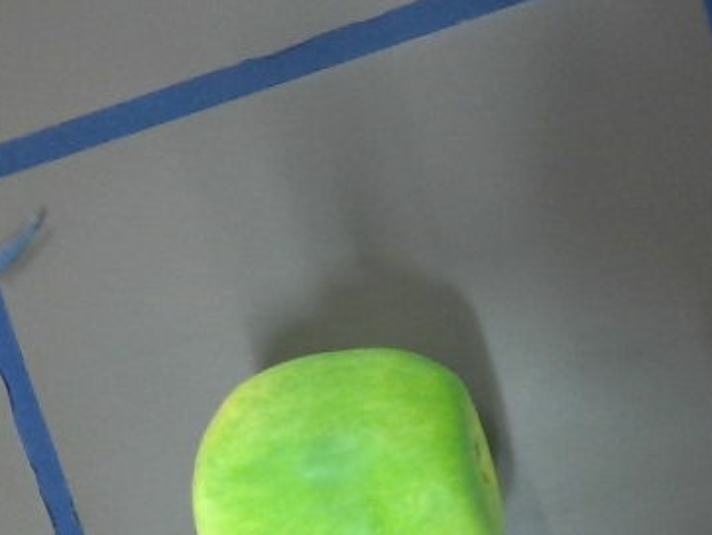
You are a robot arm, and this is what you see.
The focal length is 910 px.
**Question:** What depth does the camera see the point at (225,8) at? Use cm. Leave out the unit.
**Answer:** 26.2

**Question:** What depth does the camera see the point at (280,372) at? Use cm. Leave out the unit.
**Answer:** 24.3

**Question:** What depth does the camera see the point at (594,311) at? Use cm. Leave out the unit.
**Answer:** 24.9

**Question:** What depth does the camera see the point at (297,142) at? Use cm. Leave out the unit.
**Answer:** 26.1

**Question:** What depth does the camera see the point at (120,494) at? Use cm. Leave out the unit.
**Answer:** 28.3

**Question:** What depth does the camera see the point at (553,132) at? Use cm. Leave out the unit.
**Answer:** 24.6

